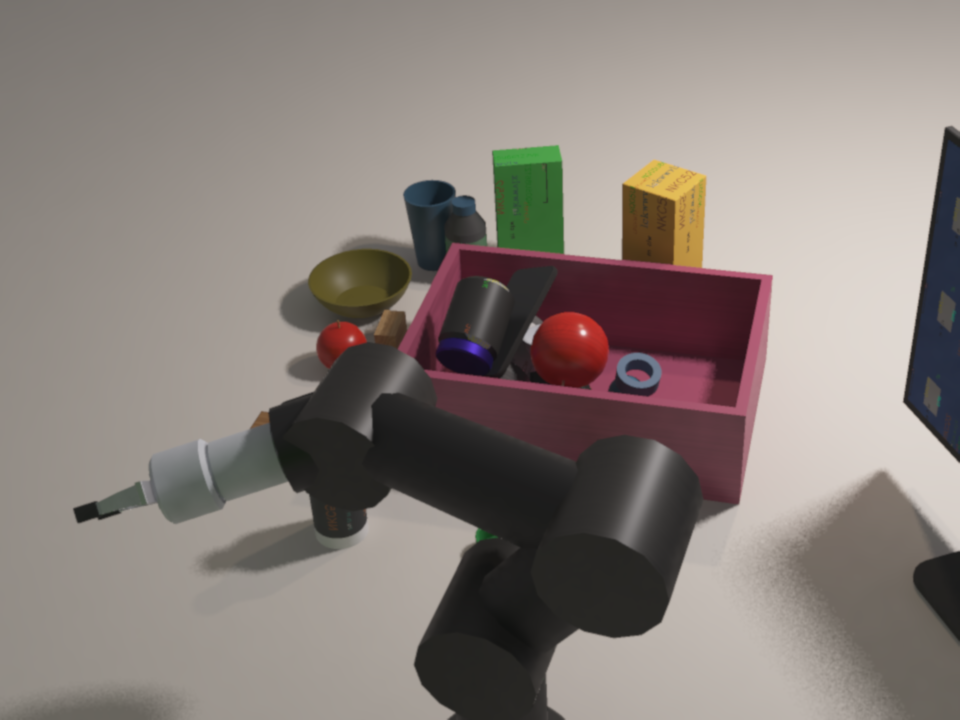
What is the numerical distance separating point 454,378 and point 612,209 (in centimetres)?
57.8

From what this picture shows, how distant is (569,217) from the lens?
202.8cm

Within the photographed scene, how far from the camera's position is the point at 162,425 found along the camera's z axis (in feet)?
5.597

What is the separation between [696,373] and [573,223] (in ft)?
1.226

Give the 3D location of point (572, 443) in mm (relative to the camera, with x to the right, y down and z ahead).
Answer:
(98, 88, 1558)

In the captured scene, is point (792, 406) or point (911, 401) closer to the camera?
point (911, 401)

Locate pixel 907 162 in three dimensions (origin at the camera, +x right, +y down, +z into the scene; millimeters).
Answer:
(610, -282, 2101)

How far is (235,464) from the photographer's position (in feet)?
4.057

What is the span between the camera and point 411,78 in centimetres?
240.1

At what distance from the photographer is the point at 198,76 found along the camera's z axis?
8.032 feet

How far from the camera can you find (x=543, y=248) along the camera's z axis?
189.1 cm

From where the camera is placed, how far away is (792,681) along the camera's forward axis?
135.4 cm

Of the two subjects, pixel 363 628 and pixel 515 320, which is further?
pixel 515 320

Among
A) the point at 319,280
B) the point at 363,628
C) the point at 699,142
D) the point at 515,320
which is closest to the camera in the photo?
the point at 363,628

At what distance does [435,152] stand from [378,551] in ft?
2.777

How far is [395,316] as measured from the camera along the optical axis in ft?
5.918

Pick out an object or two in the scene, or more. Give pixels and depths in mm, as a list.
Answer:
- bowl (360, 282): 1911 mm

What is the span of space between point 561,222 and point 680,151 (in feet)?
1.219
